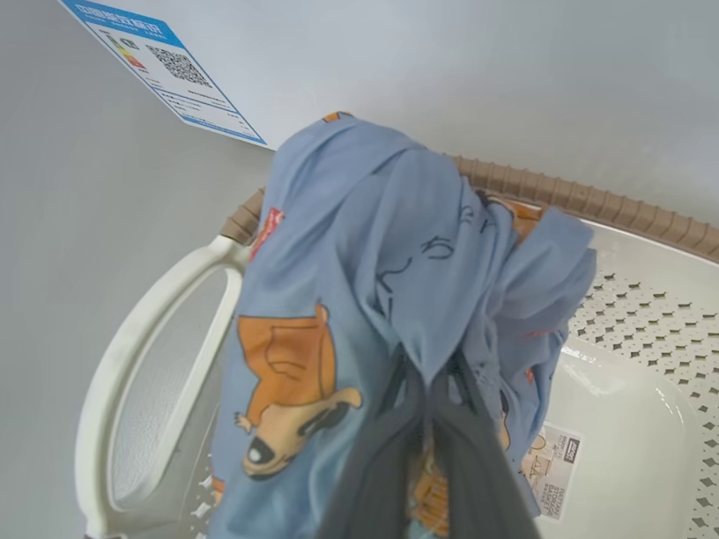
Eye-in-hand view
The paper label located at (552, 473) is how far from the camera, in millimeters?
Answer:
249 mm
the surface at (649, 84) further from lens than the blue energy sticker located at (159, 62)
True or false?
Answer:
false
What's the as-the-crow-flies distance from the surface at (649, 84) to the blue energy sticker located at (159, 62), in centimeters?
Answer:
22.9 cm
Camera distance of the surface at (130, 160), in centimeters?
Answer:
36.5 cm
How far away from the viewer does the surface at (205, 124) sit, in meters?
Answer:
0.307 m
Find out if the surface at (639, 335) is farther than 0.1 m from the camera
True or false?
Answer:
true
